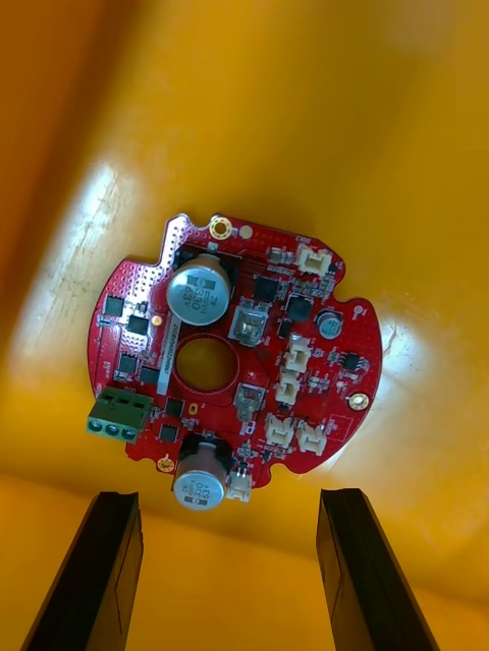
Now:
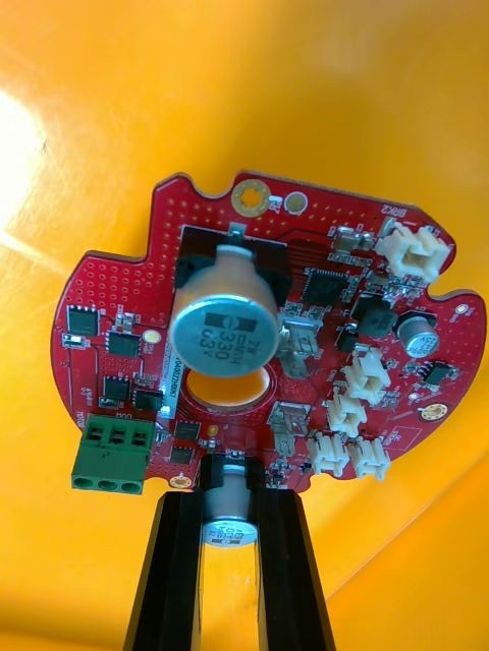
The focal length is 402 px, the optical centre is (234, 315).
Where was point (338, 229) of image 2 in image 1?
moved
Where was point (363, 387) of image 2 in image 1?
moved
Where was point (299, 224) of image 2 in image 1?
moved
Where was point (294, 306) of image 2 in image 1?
moved
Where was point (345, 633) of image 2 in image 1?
out of view
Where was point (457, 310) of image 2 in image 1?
moved
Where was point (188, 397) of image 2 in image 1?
moved
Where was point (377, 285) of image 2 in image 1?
moved
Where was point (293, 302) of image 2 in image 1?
moved
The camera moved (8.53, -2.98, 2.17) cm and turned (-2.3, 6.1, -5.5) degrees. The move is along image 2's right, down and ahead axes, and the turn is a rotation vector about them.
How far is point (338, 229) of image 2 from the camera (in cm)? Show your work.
In image 1: it moved, so can't triangulate
Depth ≈ 7.8 cm
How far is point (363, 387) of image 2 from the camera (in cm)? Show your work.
In image 1: it moved, so can't triangulate
Depth ≈ 9.3 cm
